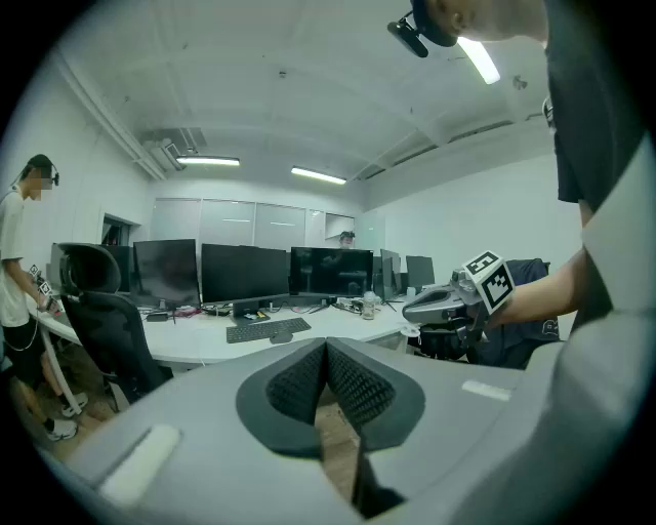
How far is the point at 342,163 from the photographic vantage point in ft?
11.805

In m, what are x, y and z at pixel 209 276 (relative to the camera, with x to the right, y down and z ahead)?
(-0.613, 0.075, 0.684)

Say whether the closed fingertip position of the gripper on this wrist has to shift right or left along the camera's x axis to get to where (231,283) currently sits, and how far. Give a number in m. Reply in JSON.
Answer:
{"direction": "left", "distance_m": 0.543}

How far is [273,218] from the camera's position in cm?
335.7

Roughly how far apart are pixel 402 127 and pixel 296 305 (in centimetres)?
344.2

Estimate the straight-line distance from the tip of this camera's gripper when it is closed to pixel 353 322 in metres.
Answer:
0.877

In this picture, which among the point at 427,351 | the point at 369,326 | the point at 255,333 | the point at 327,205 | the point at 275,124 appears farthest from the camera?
the point at 327,205

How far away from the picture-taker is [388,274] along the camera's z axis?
114.6cm

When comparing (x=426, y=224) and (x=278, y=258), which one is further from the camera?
(x=426, y=224)

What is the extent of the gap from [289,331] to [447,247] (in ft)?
9.145

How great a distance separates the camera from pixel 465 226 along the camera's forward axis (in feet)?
6.525

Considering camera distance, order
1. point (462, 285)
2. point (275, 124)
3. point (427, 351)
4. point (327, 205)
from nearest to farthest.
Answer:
point (462, 285)
point (427, 351)
point (275, 124)
point (327, 205)

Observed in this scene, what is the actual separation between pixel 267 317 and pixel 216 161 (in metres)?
2.979

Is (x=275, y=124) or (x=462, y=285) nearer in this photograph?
(x=462, y=285)

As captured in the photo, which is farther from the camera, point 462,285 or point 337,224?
point 337,224

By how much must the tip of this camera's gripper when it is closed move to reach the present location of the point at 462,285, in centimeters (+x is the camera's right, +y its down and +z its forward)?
(22.0, -1.3, 10.2)

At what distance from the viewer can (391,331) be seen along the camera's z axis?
790mm

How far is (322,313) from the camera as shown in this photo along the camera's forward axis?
106.7 cm

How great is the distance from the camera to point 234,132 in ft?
7.594

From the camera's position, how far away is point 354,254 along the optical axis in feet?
3.741

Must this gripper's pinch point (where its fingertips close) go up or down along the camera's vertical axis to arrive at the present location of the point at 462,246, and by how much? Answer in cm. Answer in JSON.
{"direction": "up", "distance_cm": 30.0}

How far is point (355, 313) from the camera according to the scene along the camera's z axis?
1.074m

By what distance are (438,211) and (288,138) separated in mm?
3344

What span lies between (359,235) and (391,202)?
119.9 centimetres

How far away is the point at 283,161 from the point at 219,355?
409.3 cm

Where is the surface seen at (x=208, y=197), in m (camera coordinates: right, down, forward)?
(-2.612, -1.410, 2.739)

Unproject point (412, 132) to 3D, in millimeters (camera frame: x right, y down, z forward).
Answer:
(1436, -2204, 1985)
